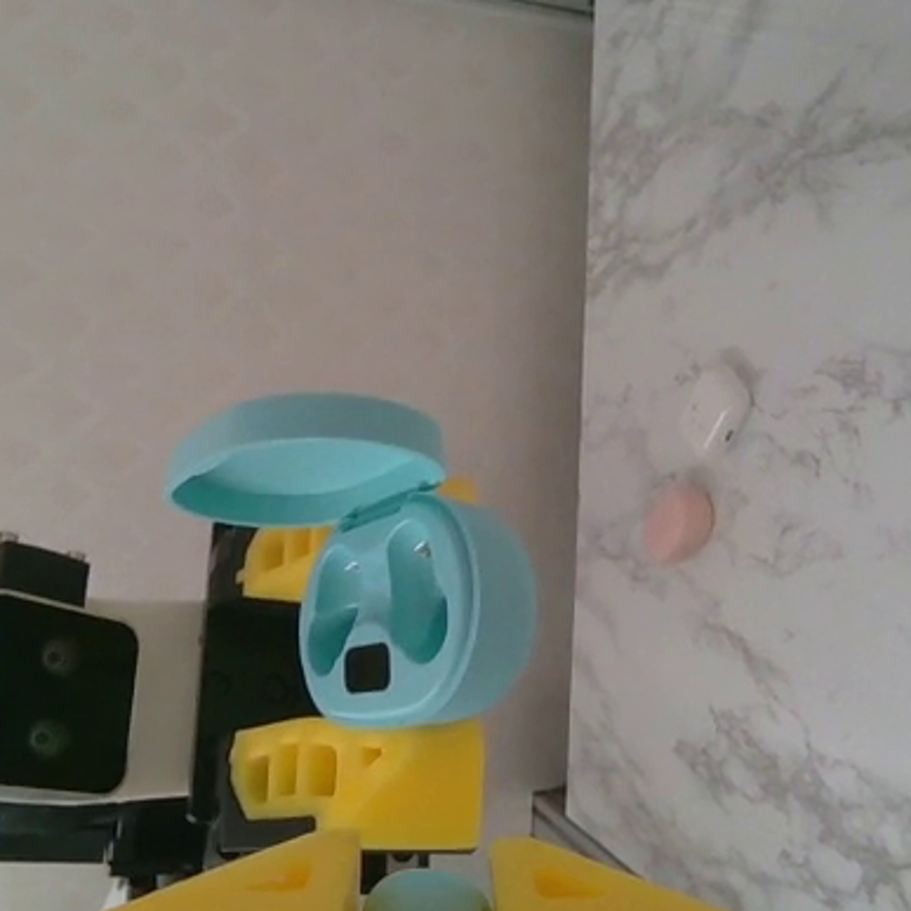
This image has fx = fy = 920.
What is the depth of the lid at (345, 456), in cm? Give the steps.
Actual span ≈ 4.7 cm
Opposite edges: (171, 466), (441, 452)
Apparent span = sqrt((441 - 171)^2 + (466 - 452)^2) = 270 px
Depth = focal length * actual span / apparent span = 920 * 4.7 / 270 = 16.0 cm
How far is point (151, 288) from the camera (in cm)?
73.0
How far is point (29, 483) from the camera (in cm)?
70.8
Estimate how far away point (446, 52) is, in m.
0.796
